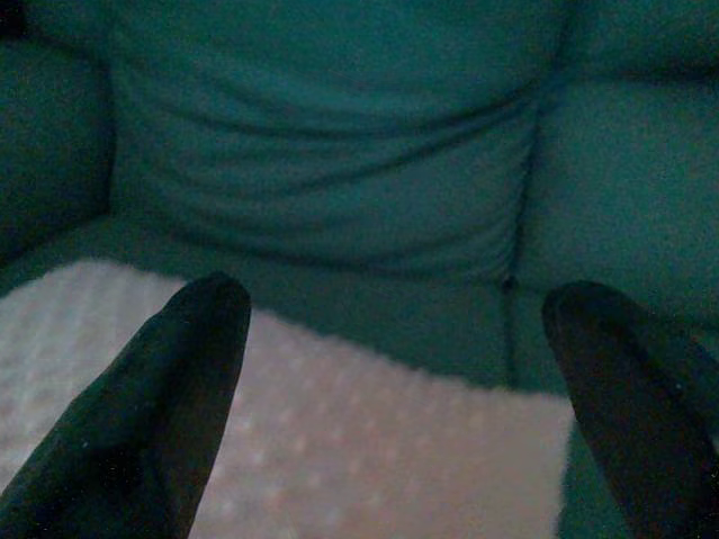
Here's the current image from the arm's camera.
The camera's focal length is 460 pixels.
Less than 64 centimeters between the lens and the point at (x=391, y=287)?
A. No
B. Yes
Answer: B. Yes
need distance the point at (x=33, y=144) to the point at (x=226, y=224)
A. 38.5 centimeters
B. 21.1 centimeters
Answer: B. 21.1 centimeters
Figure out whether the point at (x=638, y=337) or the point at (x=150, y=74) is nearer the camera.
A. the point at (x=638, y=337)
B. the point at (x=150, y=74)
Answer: A. the point at (x=638, y=337)
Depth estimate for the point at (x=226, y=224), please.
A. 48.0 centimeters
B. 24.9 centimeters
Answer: A. 48.0 centimeters
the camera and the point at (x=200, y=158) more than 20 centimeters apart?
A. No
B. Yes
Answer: B. Yes
